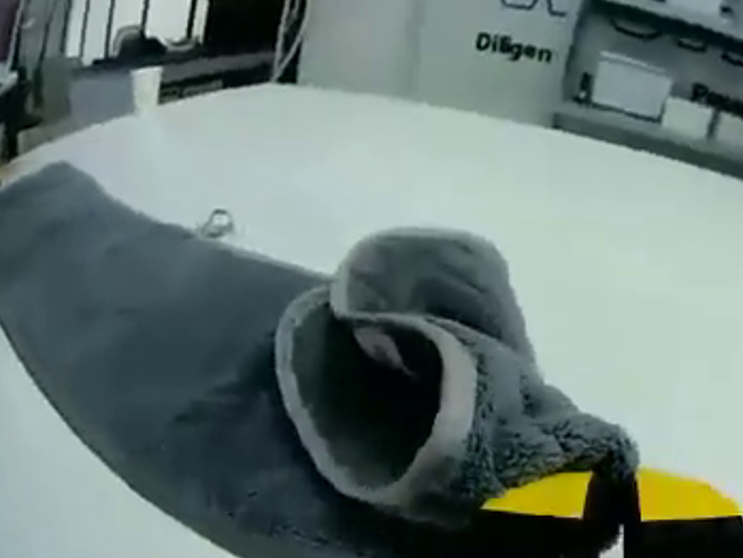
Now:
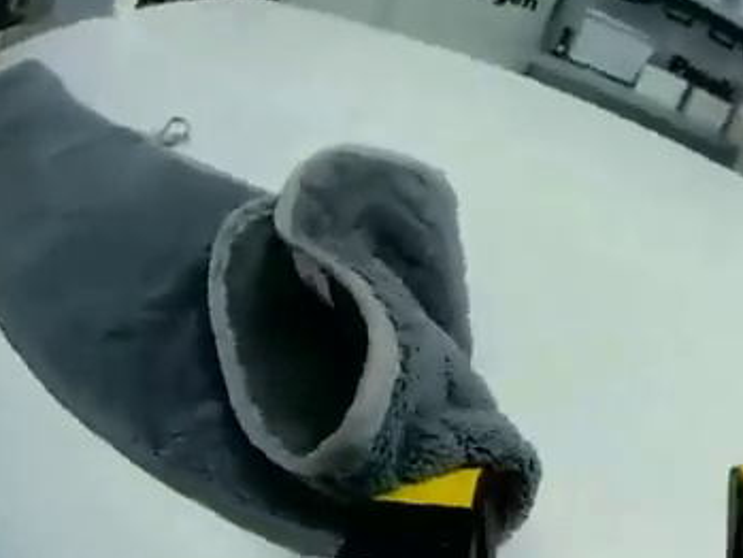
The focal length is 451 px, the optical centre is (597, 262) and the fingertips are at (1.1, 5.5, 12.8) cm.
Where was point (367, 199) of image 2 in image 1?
[417, 275]
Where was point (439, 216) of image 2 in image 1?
[490, 280]
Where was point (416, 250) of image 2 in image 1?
[472, 314]
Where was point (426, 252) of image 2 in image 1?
[483, 312]
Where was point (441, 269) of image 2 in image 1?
[500, 324]
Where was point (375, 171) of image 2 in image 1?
[421, 249]
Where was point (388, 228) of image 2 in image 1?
[443, 301]
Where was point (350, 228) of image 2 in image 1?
[406, 307]
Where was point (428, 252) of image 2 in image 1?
[485, 312]
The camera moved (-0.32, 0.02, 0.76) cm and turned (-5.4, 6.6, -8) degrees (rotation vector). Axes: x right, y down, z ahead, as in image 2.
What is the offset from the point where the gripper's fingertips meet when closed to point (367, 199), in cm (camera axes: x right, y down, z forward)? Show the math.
In image 1: (417, 275)
Lens distortion: too large to triangulate
Depth ≈ 17.2 cm
Right of the camera ≈ -9.8 cm
Down from the camera ≈ -2.7 cm
From the fingertips = (right, down, depth) - fingertips = (-9.8, -2.7, 17.2) - (1.1, 5.5, 12.8) = (-10.9, -8.2, 4.4) cm
Would the fingertips close on that exact spot? no
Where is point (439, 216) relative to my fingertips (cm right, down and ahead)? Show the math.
In image 1: (490, 280)
Lens distortion: small
With the camera's turn undone = (490, 280) rotated by (5.4, -6.6, 8) degrees = (435, 218)
Disparity in x = 435 - 439 = -4 px, too small to triangulate
Depth ≈ 18.6 cm
Right of the camera ≈ -6.8 cm
Down from the camera ≈ -2.0 cm
From the fingertips = (right, down, depth) - fingertips = (-6.8, -2.0, 18.6) - (1.1, 5.5, 12.8) = (-7.9, -7.5, 5.8) cm
Would the fingertips close on that exact spot? no
